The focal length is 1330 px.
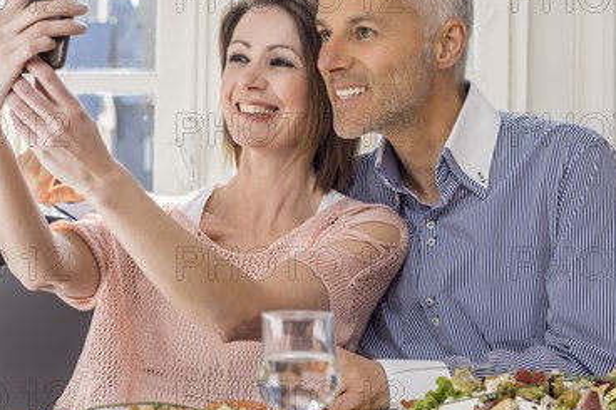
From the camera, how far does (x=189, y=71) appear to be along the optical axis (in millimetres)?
3286

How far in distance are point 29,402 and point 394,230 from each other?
0.64 meters

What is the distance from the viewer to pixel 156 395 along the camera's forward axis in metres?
2.08

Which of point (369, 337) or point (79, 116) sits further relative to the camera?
point (369, 337)

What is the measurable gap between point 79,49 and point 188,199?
1296 millimetres

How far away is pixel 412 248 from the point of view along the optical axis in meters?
2.15

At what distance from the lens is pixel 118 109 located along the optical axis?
3.43 meters

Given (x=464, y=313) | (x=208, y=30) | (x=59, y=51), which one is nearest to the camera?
(x=59, y=51)

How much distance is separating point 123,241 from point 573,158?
2.33 ft

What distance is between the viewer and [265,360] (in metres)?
1.19

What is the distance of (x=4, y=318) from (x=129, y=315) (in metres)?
0.20

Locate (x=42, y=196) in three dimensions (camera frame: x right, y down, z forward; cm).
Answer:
(-53, -2, 266)

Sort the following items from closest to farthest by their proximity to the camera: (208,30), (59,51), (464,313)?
(59,51) < (464,313) < (208,30)

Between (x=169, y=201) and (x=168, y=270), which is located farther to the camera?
(x=169, y=201)

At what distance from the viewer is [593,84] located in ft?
9.77

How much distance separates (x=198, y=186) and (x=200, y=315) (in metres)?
1.41

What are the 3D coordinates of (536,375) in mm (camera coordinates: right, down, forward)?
(262, 196, 1531)

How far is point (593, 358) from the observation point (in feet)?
6.19

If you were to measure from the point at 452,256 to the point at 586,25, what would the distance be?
43.4 inches

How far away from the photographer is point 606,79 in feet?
9.73

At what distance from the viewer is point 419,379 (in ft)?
6.16

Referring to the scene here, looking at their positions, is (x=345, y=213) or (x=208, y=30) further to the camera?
(x=208, y=30)

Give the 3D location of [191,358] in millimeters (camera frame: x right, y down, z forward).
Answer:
(-181, 240, 2091)
